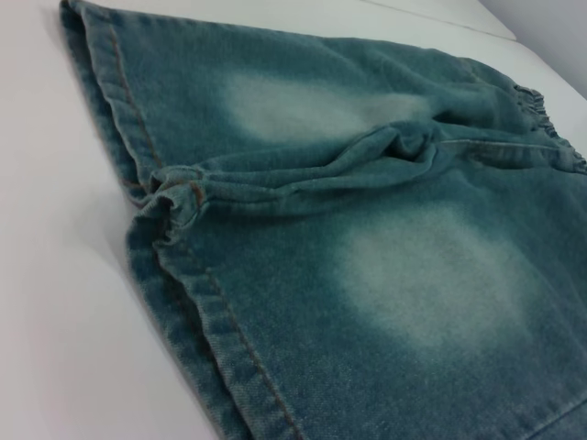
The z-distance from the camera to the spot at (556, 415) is 29.2 centimetres.
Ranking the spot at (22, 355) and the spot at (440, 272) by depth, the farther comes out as the spot at (440, 272).
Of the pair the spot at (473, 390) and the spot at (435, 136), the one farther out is the spot at (435, 136).
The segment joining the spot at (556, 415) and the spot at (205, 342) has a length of 19.3 centimetres.
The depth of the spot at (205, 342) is 22.1 centimetres.
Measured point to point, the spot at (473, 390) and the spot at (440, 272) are 7.7 centimetres apart.
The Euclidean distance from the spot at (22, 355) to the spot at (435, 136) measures 30.7 centimetres.
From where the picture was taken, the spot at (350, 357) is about 25.0 centimetres away.
